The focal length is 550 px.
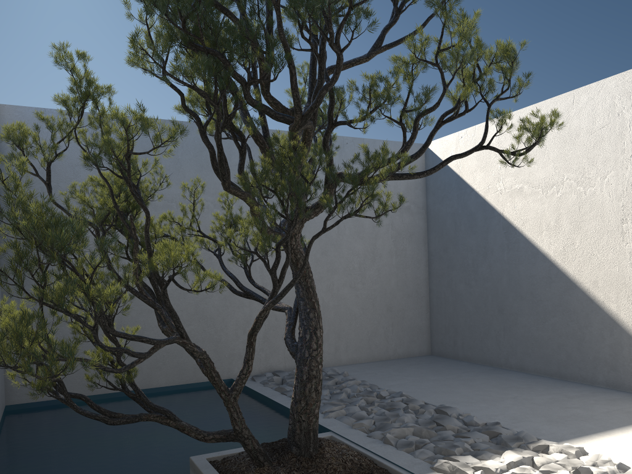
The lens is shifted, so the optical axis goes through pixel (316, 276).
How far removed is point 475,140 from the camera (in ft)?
20.6

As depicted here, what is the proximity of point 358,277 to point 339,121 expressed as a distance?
4100 millimetres

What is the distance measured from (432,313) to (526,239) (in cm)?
178

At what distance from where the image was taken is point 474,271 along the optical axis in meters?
6.37

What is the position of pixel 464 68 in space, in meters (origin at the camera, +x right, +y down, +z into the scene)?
(0.68, -0.95, 2.50)

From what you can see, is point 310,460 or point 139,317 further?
point 139,317

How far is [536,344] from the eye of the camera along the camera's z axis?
5595 mm

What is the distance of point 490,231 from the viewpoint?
611 cm

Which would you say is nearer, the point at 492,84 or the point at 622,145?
the point at 492,84

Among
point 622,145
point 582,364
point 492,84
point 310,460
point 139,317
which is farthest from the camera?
point 139,317

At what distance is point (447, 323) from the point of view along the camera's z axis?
6.82 m

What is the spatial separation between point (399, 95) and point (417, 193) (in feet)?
15.0

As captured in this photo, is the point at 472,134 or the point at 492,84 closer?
the point at 492,84

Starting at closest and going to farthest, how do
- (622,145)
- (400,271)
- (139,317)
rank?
(622,145), (139,317), (400,271)

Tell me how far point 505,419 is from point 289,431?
1.80 metres

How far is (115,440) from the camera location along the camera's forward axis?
13.0 feet

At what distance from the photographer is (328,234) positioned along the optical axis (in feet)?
21.2

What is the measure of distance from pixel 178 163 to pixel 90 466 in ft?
10.8

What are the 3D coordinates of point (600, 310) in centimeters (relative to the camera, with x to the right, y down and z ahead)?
(257, 30, 494)

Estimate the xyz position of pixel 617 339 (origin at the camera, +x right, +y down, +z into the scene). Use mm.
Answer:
(2653, 556, 4804)

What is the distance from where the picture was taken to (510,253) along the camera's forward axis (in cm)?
587

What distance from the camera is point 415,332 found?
23.0 ft

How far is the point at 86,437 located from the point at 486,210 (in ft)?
15.2
